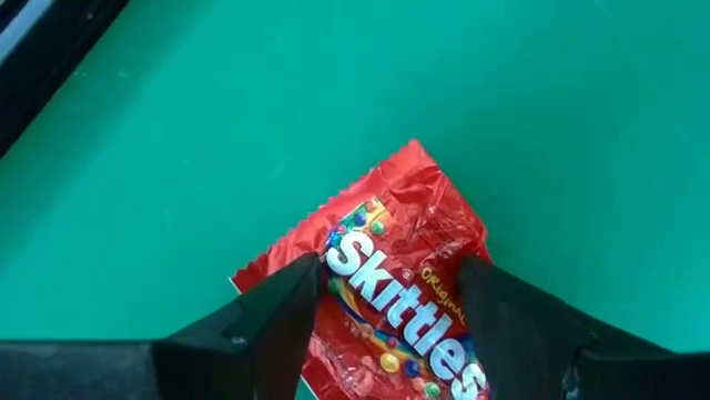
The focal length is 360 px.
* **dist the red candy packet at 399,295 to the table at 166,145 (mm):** 95
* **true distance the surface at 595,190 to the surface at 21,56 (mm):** 196
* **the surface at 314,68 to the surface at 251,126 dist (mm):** 30
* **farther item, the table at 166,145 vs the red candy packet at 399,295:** table
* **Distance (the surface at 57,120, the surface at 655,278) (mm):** 212
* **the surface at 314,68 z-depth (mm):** 125
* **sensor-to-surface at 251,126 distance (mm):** 125
